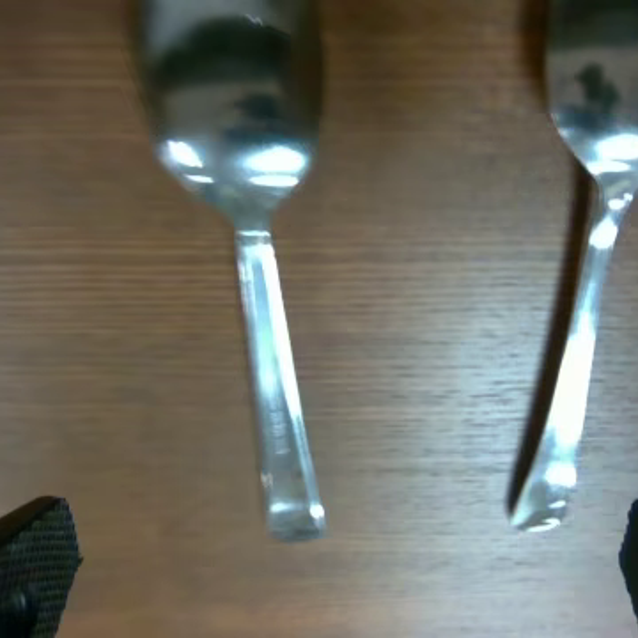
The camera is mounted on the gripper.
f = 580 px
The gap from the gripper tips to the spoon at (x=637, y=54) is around 12.4 centimetres.
